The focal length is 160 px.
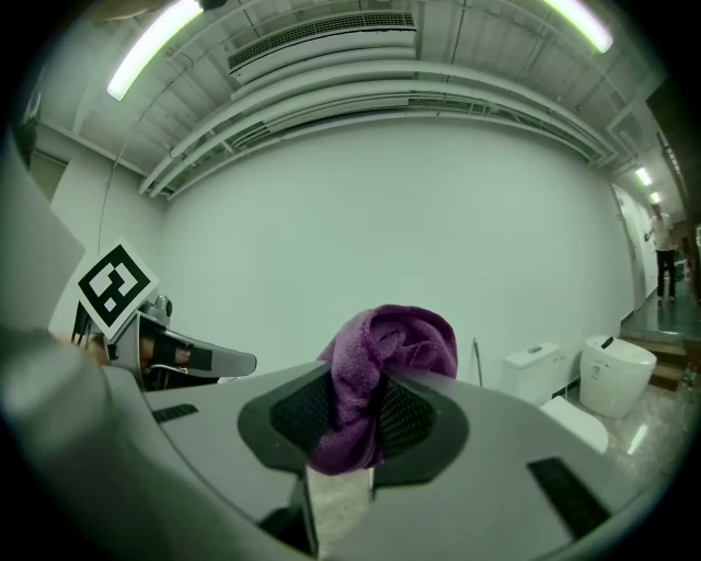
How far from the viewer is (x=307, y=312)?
3.464 feet

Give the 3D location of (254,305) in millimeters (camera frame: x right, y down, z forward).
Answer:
(-728, 181, 1115)

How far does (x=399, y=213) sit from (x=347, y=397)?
112.2 cm

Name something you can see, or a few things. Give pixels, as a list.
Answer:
- purple cloth (393, 340)

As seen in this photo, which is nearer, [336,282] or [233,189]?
[336,282]

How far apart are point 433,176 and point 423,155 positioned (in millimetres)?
220

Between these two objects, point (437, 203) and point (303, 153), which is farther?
point (303, 153)

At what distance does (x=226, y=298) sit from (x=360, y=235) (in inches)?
46.70

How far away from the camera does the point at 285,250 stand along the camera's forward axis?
1118mm

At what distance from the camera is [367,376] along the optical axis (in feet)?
0.289

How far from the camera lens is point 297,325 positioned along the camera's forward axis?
105.6 cm

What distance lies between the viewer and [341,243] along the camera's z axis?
3.499ft

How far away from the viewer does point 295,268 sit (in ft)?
3.591

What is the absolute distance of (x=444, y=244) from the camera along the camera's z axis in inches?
38.31

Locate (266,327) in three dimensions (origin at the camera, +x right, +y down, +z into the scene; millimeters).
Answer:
(-618, 332, 1086)

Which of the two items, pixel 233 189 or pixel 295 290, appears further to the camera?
pixel 233 189

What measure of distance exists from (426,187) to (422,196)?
0.085 m

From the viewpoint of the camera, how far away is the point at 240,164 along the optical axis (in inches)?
50.52
